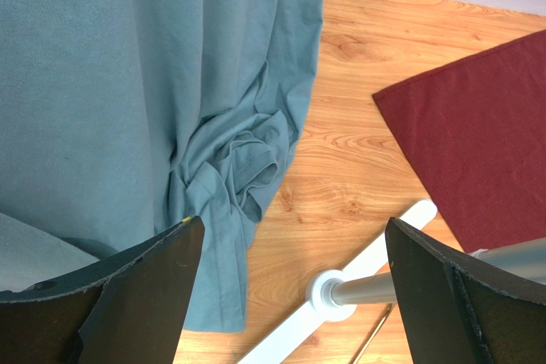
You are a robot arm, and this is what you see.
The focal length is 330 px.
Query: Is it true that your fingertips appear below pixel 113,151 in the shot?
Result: Yes.
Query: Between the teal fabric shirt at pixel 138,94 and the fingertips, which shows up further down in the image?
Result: The fingertips.
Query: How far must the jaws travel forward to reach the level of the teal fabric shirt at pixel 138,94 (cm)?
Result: Approx. 8.5cm.
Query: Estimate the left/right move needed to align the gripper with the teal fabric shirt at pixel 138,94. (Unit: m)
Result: 0.094m to the left.
